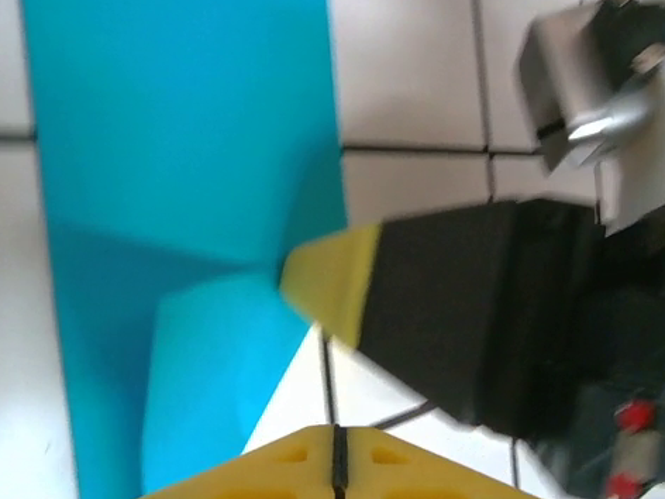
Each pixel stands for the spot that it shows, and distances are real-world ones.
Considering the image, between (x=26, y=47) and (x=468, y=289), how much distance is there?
0.12 meters

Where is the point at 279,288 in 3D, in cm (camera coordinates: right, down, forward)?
(-1.7, 1.2, 17.5)

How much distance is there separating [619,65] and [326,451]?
128mm

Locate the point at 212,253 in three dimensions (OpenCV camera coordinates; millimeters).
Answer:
(-35, 1, 162)

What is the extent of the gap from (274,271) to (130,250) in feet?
0.15

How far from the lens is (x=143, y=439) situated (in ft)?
0.48

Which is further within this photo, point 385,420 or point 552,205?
point 385,420

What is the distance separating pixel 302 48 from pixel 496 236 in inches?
3.65

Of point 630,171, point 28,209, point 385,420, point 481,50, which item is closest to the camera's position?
point 28,209

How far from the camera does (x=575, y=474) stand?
4.37 inches

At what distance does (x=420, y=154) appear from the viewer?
0.22 m

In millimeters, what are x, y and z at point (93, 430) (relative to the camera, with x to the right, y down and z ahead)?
(-60, 46, 139)

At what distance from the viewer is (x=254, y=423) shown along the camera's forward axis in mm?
168

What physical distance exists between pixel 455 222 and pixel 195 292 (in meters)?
0.07

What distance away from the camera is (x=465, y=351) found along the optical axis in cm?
13.7

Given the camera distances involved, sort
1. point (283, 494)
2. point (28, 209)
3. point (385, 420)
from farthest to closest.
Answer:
point (385, 420), point (28, 209), point (283, 494)

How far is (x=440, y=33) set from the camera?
22.9 cm

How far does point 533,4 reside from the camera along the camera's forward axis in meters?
0.27

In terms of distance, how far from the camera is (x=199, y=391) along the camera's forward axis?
0.16 metres

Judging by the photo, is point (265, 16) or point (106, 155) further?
point (265, 16)

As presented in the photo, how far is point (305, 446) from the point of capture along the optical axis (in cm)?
8.2
